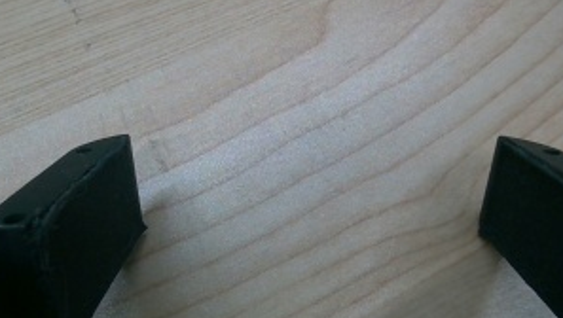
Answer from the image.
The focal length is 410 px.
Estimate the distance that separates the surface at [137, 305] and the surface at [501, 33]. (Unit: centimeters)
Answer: My estimate is 13.2 centimeters.
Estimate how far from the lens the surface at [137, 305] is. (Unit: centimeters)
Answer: I'd estimate 9.5 centimeters.
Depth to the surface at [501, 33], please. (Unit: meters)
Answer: About 0.130 meters.
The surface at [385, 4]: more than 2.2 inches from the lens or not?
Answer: Yes
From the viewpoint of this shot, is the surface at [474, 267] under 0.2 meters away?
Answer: Yes
